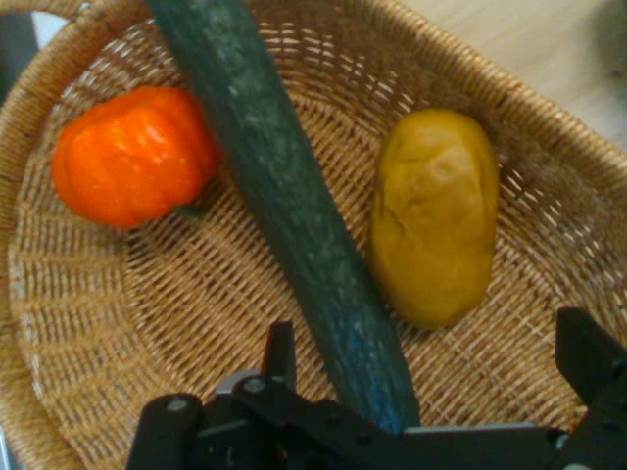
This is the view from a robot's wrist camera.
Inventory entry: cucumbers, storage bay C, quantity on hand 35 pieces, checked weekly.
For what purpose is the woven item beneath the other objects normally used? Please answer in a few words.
Holding and carrying items
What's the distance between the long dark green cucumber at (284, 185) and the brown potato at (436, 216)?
about 2.6 inches
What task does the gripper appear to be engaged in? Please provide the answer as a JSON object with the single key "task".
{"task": "picking up or placing produce items in a basket"}
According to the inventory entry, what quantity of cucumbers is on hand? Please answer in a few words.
35 pieces
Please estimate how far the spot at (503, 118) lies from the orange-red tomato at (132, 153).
about 6.2 inches
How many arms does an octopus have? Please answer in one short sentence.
An octopus has eight arms.
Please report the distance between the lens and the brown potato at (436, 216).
about 9.1 inches
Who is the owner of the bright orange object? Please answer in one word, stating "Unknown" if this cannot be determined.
Unknown
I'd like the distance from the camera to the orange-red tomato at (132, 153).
about 10.5 inches
